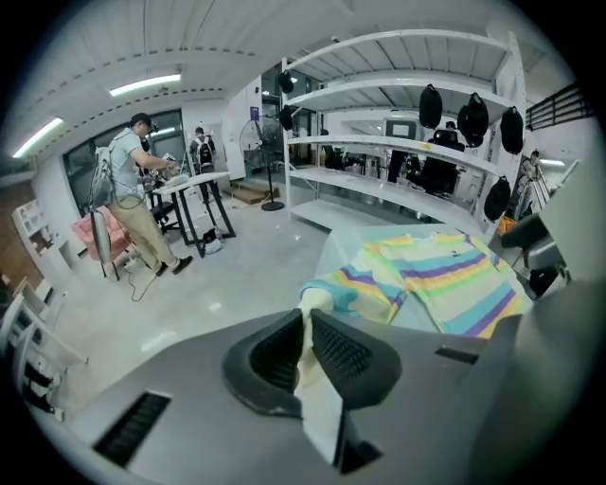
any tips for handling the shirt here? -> Keep a firm grip on the fabric and move slowly so it doesn't bunch up or slide off the table.
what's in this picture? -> A gripper holds part of a striped long-sleeved shirt lying on a table, in a room with white metal shelving, a standing fan and a person working at a desk on the left.
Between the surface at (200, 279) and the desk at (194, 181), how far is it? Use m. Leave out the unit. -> 0.91
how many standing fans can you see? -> There's one standing fan, to the left of the shelving.
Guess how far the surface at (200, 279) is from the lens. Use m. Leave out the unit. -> 1.10
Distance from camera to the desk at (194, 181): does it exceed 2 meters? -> No.
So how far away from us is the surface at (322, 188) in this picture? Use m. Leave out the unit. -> 2.24
